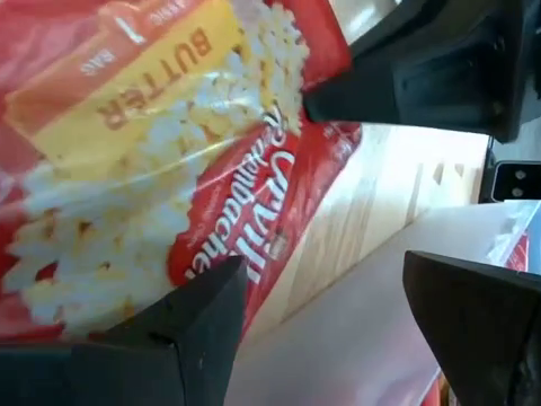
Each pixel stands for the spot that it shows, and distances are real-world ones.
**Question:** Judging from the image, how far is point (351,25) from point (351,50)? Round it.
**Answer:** roughly 4 cm

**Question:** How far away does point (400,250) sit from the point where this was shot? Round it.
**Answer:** roughly 19 cm

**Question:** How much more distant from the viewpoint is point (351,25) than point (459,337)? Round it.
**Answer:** roughly 10 cm

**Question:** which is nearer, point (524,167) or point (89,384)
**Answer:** point (89,384)

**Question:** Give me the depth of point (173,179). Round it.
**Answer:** roughly 10 cm

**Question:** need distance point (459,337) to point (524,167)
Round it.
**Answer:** roughly 35 cm

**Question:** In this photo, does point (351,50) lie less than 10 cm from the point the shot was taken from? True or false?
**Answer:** false

